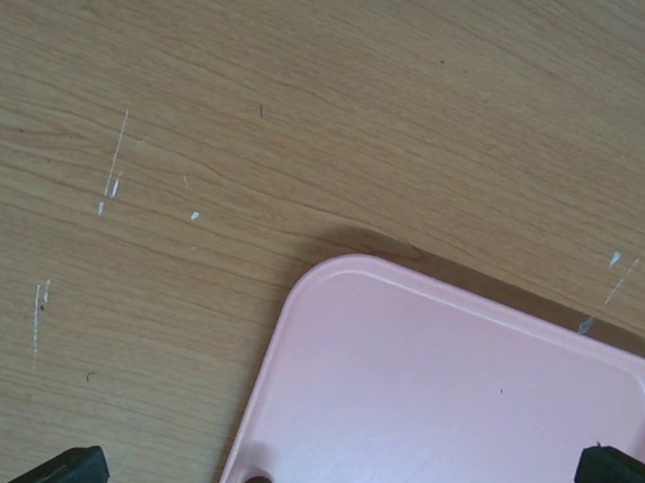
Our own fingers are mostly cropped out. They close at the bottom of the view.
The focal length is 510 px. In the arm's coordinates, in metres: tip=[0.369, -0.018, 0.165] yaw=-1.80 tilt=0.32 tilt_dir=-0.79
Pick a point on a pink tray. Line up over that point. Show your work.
Pink tray: pixel (422, 416)
Where the gripper would land: (288, 321)
Offset right in the picture ≈ 0.068 m
Offset up in the picture ≈ -0.054 m
Picture right, in the arm's axes = (cos(yaw), sin(yaw)) = (cos(-1.80), sin(-1.80)) = (-0.227, -0.974)
Picture up, in the arm's axes = (-sin(yaw), cos(yaw)) = (0.974, -0.227)
Move = offset right × picture right + offset up × picture up = 0.068 × (-0.227, -0.974) + (-0.054) × (0.974, -0.227) = (-0.068, -0.054) m
Target = tip + move = (0.369, -0.018) + (-0.068, -0.054) = (0.301, -0.072) m
Length of the move = √((-0.068)² + (-0.054)²) = 0.087 m
Lined up already (within 0.02 m)? 0.087 ≥ 0.02, so no
